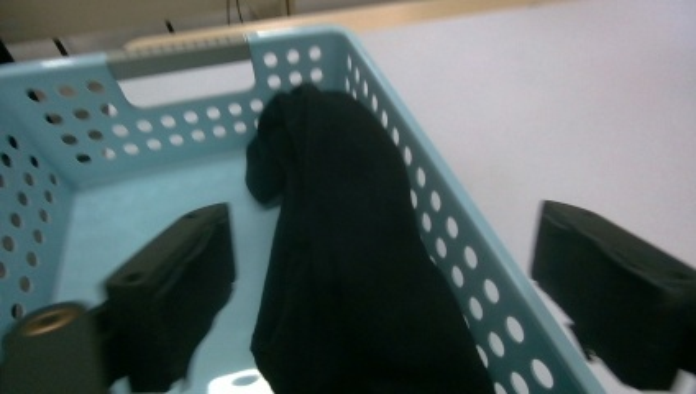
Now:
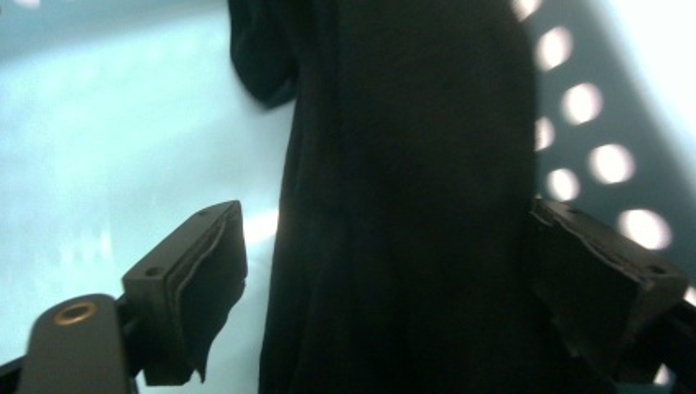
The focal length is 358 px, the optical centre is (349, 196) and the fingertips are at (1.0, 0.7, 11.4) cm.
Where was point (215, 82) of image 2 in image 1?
[234, 195]
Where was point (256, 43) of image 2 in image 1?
[262, 169]
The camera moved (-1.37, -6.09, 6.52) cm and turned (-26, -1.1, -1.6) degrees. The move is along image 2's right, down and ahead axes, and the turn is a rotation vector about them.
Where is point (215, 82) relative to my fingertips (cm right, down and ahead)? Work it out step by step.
Same point in image 1: (234, 195)
Lens distortion: small
Corrected for the turn = (234, 195) rotated by (26, 1.1, 1.6) degrees = (231, 17)
Shift in y = 17 - 82 = -65 px
Pixels from centre = 17 - 196 = -179 px
Depth = (focal length · move down - pixels from centre · move ahead) / shift = (358 · (-6.09) - (-179) · 6.52) / (-65) = (-2180.22 - (-1167.08)) / (-65) = -1013.14 / (-65) = 15.6 cm
Right of the camera = (x - centre x) · depth / focal length = (215 - 349) · 15.6 / 358 = -5.8 cm
Down from the camera = (y - centre y) · depth / focal length = (82 - 196) · 15.6 / 358 = -5.0 cm
Offset = (right, down, depth) - fingertips = (-5.8, -5.0, 15.6) - (1.0, 0.7, 11.4) = (-6.8, -5.7, 4.2) cm
Between the fingers? no
